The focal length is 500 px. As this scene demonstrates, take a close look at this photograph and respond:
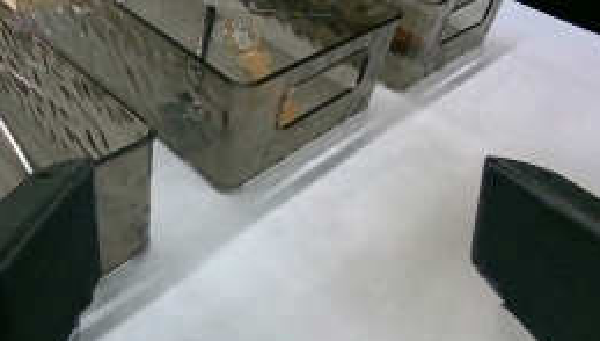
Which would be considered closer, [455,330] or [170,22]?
[455,330]

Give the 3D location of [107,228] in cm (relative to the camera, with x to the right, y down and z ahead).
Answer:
(-8.4, 2.5, 21.4)

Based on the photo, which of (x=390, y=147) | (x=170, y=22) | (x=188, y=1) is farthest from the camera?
(x=188, y=1)

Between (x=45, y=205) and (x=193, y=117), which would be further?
(x=193, y=117)

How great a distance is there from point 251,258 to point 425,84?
23.4 centimetres

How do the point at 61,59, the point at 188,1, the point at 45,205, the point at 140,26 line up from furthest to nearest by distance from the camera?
the point at 188,1 > the point at 140,26 > the point at 61,59 > the point at 45,205

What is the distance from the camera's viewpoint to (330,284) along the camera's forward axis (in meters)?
0.260

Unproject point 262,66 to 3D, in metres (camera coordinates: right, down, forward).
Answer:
(-0.028, -0.079, 0.377)

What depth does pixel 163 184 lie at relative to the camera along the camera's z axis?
286 millimetres

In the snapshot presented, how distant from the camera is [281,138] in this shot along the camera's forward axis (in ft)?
0.977

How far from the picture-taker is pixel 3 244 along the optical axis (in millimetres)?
63

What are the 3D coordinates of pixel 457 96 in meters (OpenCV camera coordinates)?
(0.125, -0.060, 0.415)

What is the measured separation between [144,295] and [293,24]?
0.821 ft

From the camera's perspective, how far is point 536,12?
570mm

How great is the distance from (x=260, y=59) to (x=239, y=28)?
64 millimetres

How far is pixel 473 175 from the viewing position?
34.7 centimetres

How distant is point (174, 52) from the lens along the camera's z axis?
0.258 meters

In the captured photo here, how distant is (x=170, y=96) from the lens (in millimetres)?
279

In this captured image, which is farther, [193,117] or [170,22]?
[170,22]

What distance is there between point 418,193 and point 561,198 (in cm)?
24.0

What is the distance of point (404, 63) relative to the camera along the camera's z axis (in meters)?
0.391

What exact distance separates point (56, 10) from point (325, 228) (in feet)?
0.774

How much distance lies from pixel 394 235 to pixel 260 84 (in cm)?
11.7
